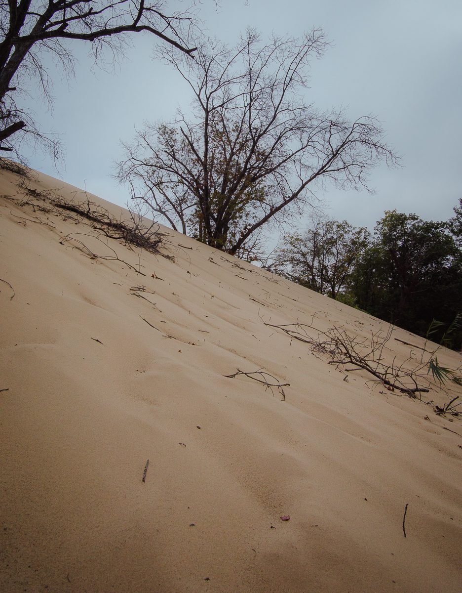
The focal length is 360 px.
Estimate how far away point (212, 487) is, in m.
1.450
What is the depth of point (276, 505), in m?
1.456
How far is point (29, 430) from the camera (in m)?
1.417
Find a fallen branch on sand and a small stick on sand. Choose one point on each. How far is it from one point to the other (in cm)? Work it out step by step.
Fallen branch on sand: at (361, 355), depth ≈ 364.7 cm
Small stick on sand: at (404, 519), depth ≈ 153.5 cm
Offset across the image ≈ 68.1 cm
Depth offset = 364.7 - 153.5 = 211.2 cm
Straight-line distance = sqrt(offset across the image^2 + depth offset^2) = sqrt(68.1^2 + 211.2^2) = 221.9 cm
